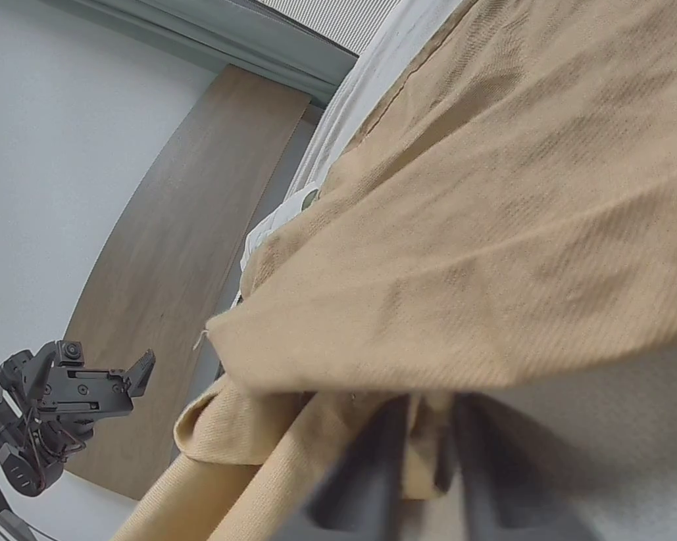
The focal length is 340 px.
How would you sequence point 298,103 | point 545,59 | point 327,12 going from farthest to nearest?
point 298,103, point 327,12, point 545,59

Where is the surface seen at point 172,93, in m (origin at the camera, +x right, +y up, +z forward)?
(-0.679, 0.654, 1.203)

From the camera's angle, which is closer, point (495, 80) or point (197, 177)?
point (495, 80)

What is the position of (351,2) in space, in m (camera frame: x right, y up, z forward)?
(-0.003, 0.938, 0.995)

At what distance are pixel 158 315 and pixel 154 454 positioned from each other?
0.372 m

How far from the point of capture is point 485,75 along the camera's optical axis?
10.7 centimetres

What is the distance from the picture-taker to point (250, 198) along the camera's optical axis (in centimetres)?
113.3

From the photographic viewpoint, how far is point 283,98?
127.7 centimetres

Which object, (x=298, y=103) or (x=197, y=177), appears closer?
(x=197, y=177)

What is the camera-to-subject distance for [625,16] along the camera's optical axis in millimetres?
51

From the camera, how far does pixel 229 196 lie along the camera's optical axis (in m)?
1.114

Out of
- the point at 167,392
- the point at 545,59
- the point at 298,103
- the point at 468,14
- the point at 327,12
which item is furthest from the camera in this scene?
the point at 298,103

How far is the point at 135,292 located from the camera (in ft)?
3.162

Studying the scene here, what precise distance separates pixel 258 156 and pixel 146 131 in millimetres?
430

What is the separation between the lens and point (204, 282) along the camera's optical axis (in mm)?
1023

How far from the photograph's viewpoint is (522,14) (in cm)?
10.6

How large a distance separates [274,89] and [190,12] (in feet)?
1.451

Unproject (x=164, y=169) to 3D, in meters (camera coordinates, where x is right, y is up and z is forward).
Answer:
(-0.589, 0.314, 1.084)

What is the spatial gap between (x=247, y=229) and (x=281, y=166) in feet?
0.976

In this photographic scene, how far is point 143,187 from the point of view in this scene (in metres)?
1.049

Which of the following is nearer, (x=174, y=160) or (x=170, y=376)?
(x=170, y=376)

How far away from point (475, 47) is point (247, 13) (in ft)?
4.114

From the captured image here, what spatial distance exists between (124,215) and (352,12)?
3.375 feet
